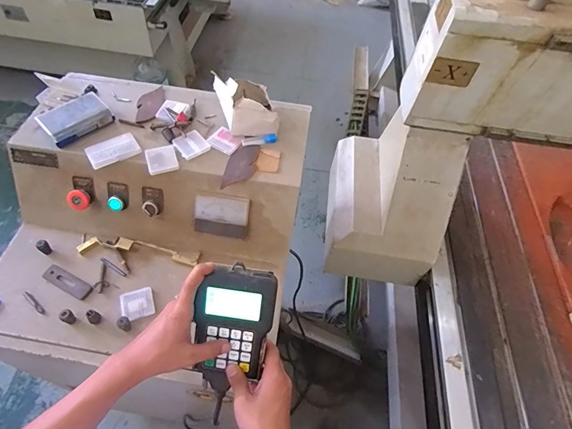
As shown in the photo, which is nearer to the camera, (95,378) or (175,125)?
(95,378)

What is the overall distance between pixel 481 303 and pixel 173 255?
2.455ft

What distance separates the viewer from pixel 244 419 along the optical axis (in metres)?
0.418

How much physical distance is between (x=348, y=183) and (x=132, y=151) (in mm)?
581

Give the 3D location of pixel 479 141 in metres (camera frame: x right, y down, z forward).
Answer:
(0.663, -0.251, 1.268)

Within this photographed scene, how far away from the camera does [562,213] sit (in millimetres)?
1100

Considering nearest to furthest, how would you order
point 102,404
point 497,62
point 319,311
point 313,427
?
1. point 102,404
2. point 497,62
3. point 313,427
4. point 319,311

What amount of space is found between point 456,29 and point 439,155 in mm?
289

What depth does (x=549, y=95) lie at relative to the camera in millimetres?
714

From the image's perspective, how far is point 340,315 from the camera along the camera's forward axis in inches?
63.03

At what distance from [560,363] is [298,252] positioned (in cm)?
113.7

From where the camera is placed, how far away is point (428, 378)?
89.0 centimetres

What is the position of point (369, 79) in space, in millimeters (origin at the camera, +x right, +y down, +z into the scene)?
(540, -883, 2354)

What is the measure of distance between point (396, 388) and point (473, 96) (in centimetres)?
100.3

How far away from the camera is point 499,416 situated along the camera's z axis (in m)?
0.759

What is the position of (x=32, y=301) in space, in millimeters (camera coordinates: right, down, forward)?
(-457, 157, 610)

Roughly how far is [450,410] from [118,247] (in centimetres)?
77.4

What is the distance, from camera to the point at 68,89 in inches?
27.60

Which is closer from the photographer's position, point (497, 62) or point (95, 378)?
point (95, 378)

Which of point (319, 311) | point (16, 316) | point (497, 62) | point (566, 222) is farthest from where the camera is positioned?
point (319, 311)

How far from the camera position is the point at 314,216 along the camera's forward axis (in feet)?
6.340

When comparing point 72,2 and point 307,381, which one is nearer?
point 307,381

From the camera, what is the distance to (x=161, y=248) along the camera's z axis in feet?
2.219
